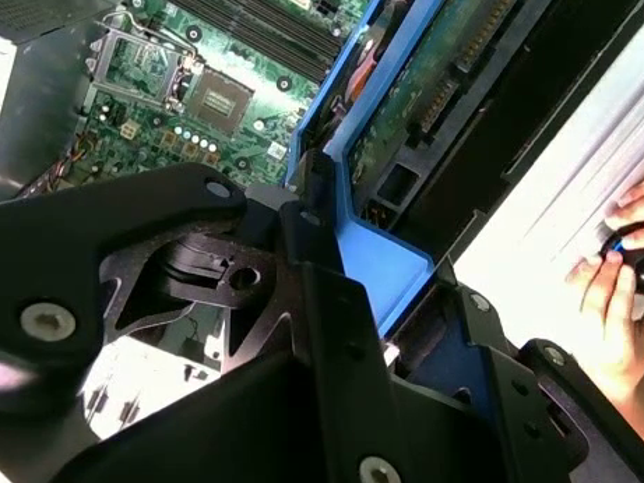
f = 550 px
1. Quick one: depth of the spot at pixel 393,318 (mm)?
About 140 mm
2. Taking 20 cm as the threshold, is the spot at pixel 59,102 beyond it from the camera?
Yes
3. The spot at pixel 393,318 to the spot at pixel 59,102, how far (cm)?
About 33.7 cm
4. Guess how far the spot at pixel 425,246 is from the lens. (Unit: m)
About 0.144 m
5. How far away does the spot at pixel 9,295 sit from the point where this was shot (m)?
About 0.067 m
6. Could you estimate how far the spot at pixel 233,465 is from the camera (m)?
About 0.066 m
